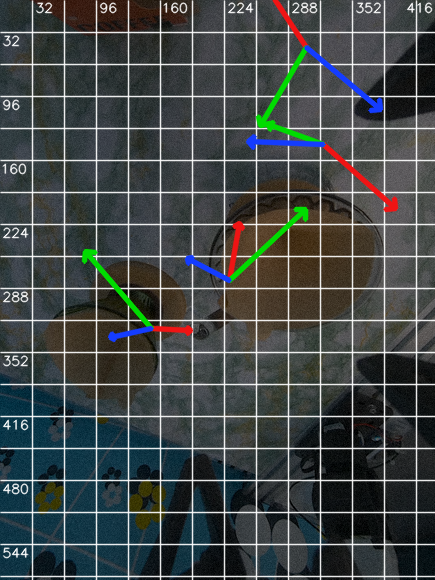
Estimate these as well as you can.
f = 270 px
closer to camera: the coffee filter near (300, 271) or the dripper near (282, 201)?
Closer: the dripper

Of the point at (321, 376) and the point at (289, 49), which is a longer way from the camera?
I'd go with the point at (321, 376).

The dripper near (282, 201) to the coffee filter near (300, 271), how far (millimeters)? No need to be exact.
That's roughly 72 millimetres.

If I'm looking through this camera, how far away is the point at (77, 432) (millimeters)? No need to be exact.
Around 695 millimetres.

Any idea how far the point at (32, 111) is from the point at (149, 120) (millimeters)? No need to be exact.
Roughly 149 millimetres in a straight line.

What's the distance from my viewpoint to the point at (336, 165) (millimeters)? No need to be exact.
About 291 millimetres.

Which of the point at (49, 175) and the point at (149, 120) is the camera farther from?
The point at (49, 175) is more distant.

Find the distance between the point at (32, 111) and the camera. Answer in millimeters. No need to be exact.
Roughly 309 millimetres.

